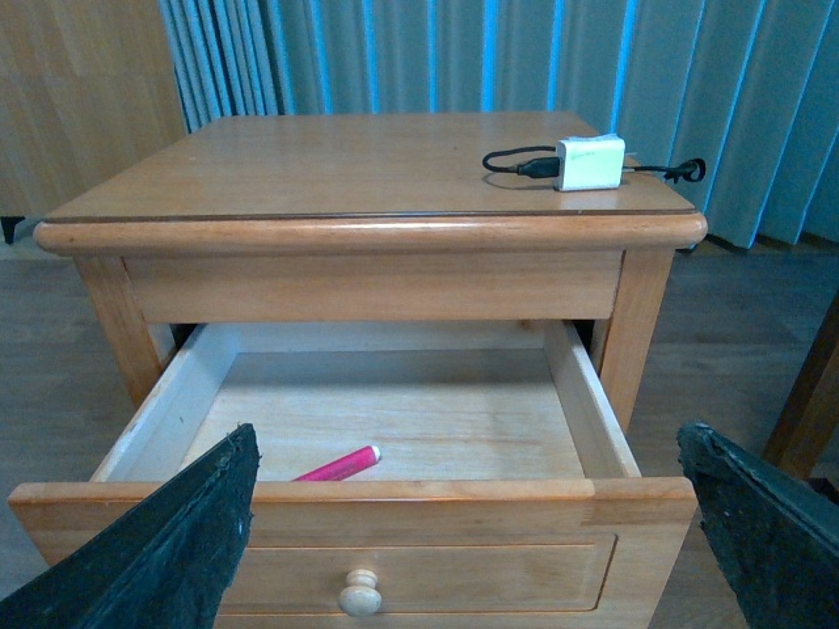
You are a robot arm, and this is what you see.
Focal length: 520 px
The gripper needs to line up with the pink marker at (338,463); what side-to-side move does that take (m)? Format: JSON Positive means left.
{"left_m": 0.074}
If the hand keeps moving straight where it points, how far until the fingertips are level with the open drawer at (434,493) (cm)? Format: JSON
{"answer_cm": 11.9}
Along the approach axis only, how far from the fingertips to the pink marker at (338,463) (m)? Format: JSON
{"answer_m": 0.230}
